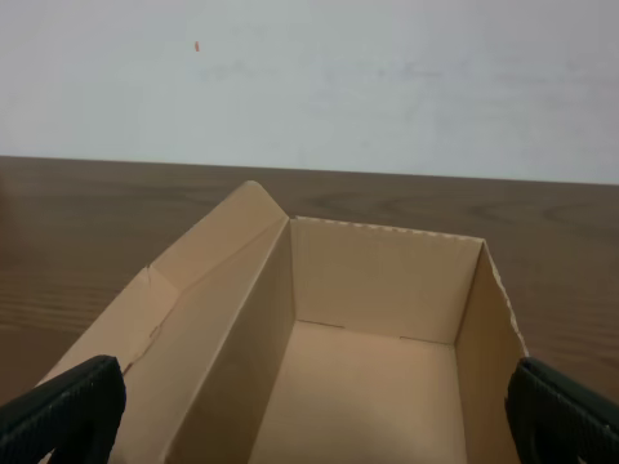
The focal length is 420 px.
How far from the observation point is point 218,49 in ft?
1.79

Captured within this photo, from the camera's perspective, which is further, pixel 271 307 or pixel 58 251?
pixel 58 251

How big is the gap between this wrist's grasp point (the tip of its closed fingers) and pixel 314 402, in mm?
201

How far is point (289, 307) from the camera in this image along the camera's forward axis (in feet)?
1.04

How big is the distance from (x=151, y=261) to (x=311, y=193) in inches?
8.79

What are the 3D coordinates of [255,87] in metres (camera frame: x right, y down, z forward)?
(-0.072, -0.196, 0.566)

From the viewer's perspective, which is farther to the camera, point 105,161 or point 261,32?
point 105,161

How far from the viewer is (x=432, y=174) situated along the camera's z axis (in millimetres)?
611

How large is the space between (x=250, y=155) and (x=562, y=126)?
43.6cm

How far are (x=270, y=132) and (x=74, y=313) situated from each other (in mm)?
355

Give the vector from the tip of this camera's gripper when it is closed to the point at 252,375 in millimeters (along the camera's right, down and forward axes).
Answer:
(-33, 49, 146)

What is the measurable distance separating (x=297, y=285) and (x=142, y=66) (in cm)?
41.8

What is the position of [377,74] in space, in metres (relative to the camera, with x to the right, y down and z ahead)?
(0.089, -0.207, 0.546)

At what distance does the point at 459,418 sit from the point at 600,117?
19.33 inches

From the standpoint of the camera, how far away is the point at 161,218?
1.588 ft

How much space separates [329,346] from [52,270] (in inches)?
10.78

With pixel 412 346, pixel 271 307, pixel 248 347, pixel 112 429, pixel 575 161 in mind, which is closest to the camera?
pixel 112 429

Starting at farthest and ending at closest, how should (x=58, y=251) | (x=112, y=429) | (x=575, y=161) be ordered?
(x=575, y=161) > (x=58, y=251) > (x=112, y=429)

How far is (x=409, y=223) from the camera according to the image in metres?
0.49

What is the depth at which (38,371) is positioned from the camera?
0.971 feet

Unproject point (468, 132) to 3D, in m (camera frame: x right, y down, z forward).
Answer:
(0.221, -0.138, 0.577)

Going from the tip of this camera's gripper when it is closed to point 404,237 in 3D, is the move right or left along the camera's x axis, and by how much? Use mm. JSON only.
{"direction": "right", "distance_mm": 63}

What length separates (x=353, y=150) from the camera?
0.60 metres

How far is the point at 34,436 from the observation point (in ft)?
0.22

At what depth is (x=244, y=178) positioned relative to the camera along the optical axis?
1.923 feet

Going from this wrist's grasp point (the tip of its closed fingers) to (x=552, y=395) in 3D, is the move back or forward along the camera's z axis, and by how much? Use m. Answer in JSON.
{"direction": "back", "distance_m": 0.017}

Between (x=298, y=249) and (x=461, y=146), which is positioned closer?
(x=298, y=249)
